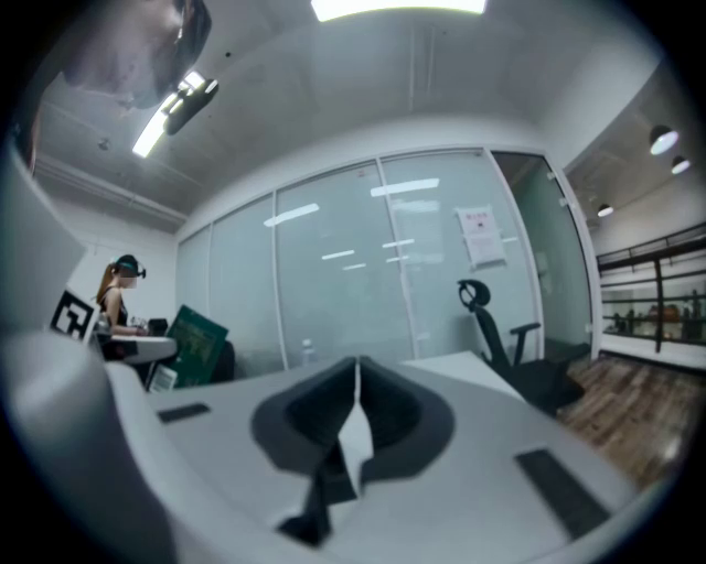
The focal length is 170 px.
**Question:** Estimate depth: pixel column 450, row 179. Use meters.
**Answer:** About 1.184 m from the camera.

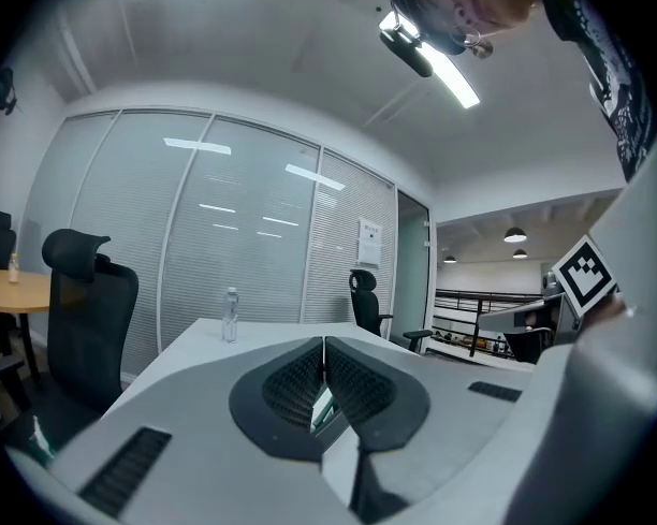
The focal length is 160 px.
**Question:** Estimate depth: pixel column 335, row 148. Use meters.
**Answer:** About 1.515 m from the camera.

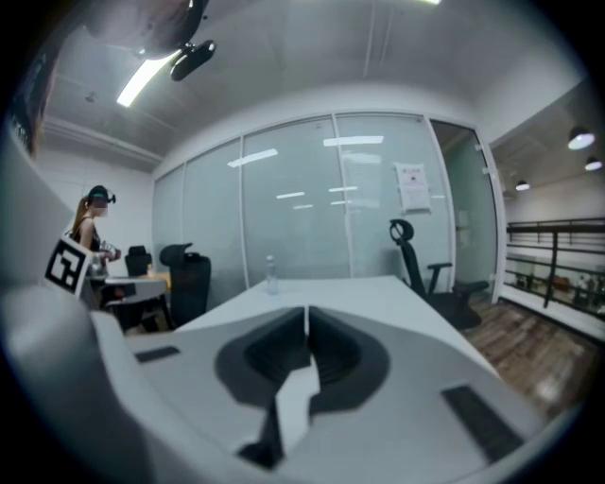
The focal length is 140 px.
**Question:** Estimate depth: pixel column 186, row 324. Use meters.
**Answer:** About 0.439 m from the camera.

